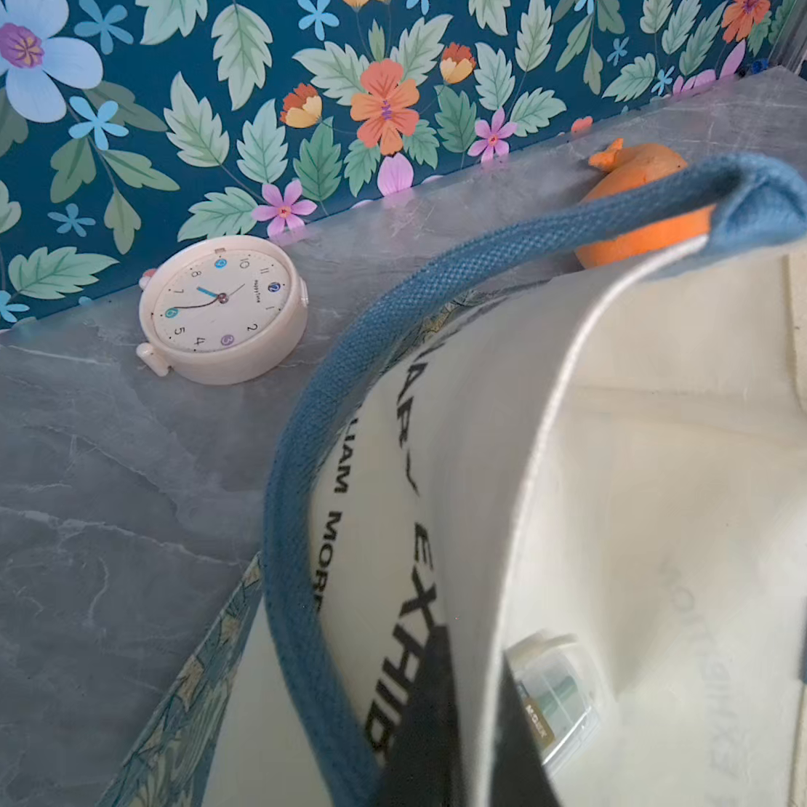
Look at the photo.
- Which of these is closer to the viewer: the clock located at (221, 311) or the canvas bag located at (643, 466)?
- Should be the canvas bag.
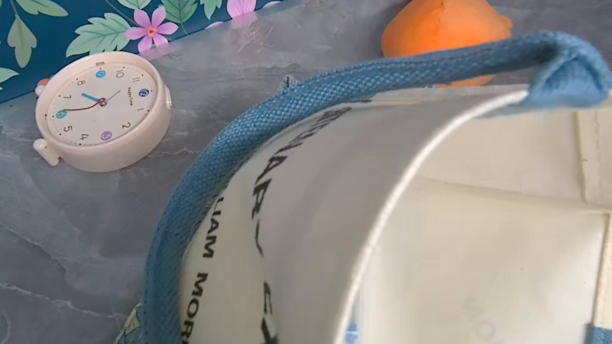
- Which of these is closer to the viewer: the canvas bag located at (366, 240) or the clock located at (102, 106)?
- Should be the canvas bag.
